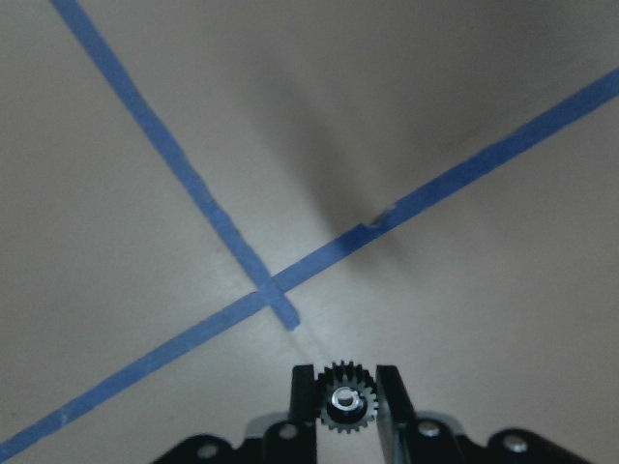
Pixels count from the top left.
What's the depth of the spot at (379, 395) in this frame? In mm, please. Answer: Maybe 148mm.
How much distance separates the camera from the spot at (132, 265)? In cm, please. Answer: It's 21.7cm away.
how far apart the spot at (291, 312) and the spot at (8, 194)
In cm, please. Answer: About 14.5cm.
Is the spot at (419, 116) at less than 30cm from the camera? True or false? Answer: True.
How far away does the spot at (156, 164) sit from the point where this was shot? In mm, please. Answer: Looks like 203mm.
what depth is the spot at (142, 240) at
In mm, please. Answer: 213mm, roughly.
